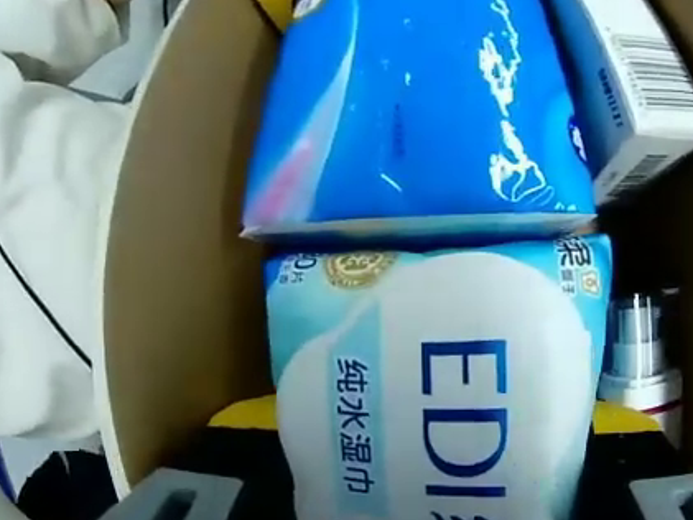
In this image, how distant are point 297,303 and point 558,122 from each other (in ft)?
0.264

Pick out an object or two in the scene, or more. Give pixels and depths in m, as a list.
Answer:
- box (173, 273): 0.088 m
- blue tissue pack (420, 84): 0.081 m
- silvery capped bottle (639, 348): 0.077 m
- white barcode carton (618, 51): 0.058 m

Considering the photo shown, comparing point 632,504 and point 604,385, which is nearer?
point 632,504

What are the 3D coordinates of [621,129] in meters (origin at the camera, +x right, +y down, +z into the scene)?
(0.066, -0.033, 0.061)

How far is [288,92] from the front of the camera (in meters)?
0.096

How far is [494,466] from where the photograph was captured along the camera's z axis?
2.26 inches

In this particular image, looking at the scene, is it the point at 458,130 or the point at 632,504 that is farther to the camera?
the point at 458,130

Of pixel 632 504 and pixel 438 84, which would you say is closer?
pixel 632 504

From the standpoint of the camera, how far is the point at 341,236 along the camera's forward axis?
0.091 metres

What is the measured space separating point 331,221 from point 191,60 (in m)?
0.071

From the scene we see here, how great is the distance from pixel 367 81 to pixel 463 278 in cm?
5.8

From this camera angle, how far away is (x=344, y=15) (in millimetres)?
94

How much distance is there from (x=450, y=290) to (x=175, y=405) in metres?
0.077

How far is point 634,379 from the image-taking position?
0.074 meters

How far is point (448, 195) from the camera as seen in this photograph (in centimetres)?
7.6

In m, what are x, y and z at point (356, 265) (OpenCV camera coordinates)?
(0.002, 0.001, 0.082)

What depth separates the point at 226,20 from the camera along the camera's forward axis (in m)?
0.100

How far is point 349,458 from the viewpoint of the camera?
0.069 m
